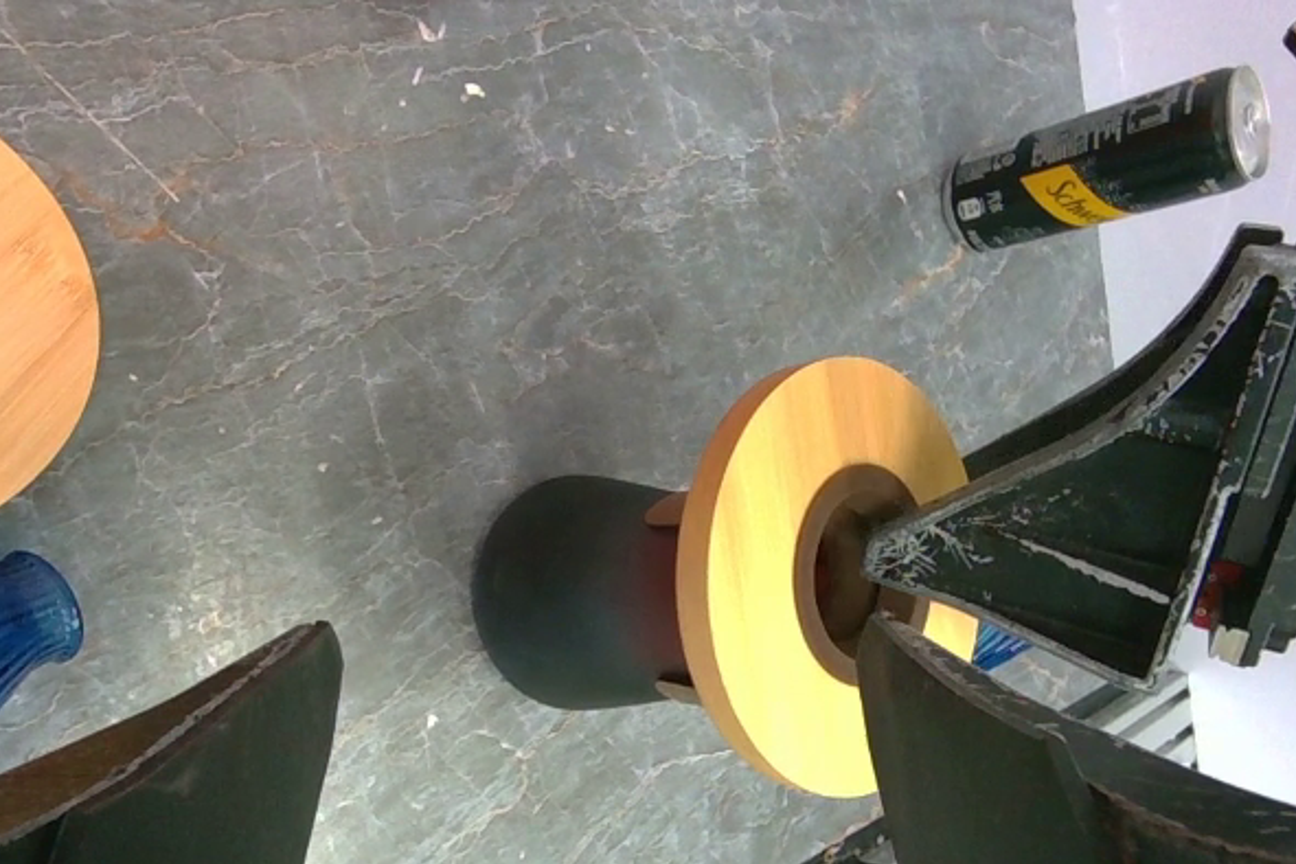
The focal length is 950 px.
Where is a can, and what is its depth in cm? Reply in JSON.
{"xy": [1161, 152], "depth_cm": 45.0}
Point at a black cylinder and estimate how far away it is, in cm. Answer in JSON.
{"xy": [573, 569], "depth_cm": 31.4}
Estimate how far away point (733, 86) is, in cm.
44.2
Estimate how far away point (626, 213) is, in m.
0.399
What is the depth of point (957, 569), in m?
0.252
